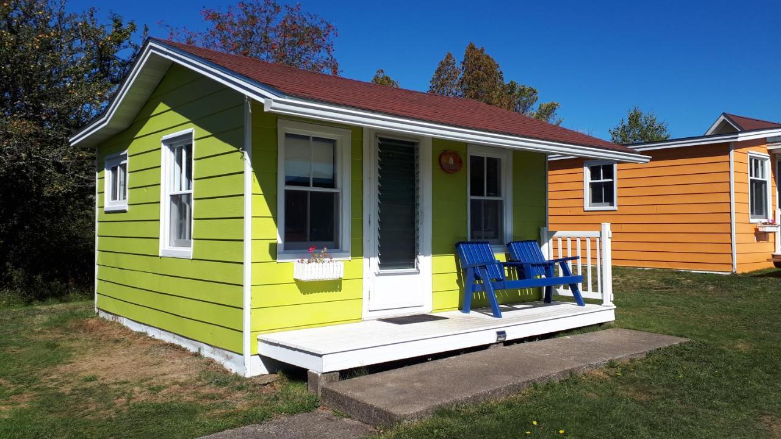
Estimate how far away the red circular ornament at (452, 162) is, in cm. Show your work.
Edges: (438, 161), (462, 161)
Real span ~ 27.8 cm
Span in pixels = 462 - 438 = 24 px
Focal length ~ 620 px
Distance from the camera = focal length * real span / span in pixels = 620 * 27.8 / 24 = 718.2 cm
